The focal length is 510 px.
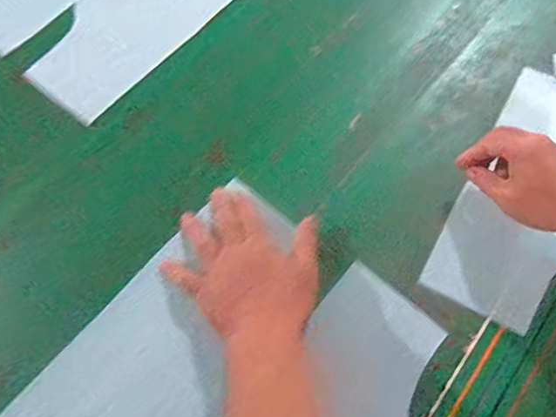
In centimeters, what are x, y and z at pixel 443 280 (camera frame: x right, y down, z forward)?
(17.8, 7.8, 53.0)

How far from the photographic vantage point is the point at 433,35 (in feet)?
2.149

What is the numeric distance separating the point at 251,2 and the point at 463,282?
1.600ft

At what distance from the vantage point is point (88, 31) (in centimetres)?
73.5

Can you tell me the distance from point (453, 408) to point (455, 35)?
467 millimetres

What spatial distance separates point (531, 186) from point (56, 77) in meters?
0.586

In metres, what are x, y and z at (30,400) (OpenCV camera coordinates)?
(-0.230, 0.184, 0.558)

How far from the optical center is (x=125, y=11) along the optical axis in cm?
74.2

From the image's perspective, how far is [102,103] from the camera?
2.253 feet

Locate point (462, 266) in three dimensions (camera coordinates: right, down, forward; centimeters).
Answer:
(20.1, 6.4, 53.4)

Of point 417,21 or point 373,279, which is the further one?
point 417,21

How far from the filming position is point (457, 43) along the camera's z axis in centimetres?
64.8

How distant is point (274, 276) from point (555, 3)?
55.3 centimetres

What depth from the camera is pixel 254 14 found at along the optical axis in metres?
0.736

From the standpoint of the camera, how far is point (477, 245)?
1.776ft

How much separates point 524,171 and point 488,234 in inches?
4.47

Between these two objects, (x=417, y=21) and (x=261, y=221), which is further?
(x=417, y=21)

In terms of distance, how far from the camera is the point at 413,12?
2.264 ft

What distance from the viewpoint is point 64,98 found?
0.687 meters

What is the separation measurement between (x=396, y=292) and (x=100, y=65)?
1.565 feet
